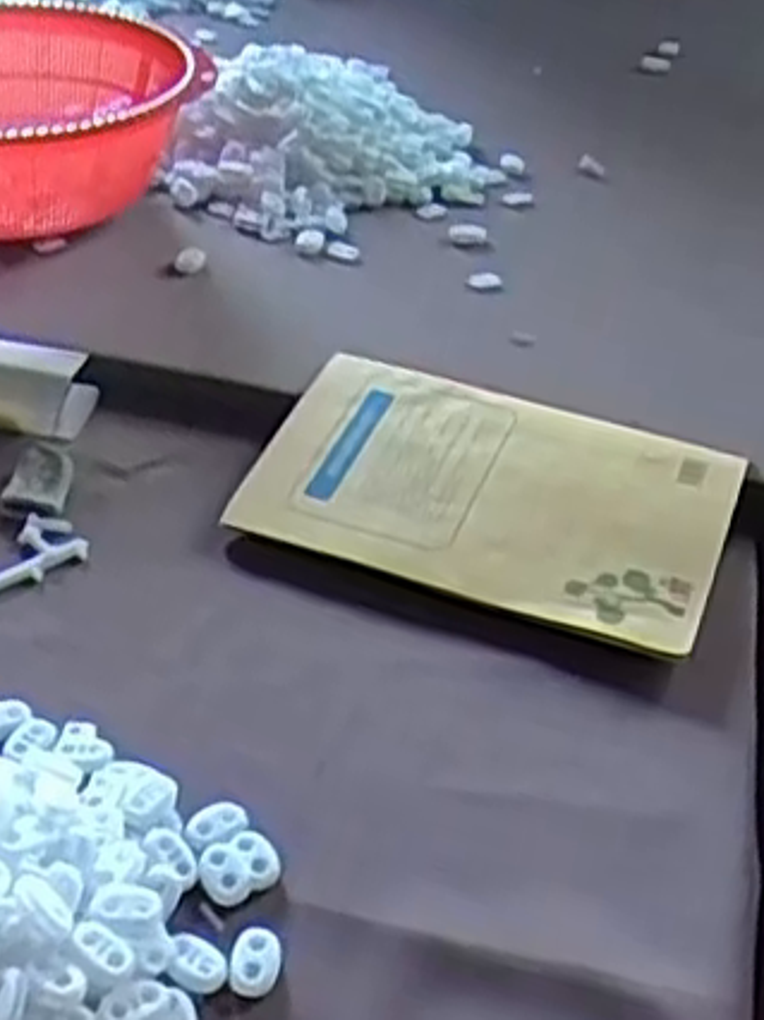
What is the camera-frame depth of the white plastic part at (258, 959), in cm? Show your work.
Edges: (255, 927), (255, 1000)
Actual size parallel to the image plane ≈ 2.3 cm
Size in the image = 1000 - 927 = 73 px
Focal length ≈ 1370 px
Depth = focal length × actual size / size in the image = 1370 × 2.3 / 73 = 43.2 cm
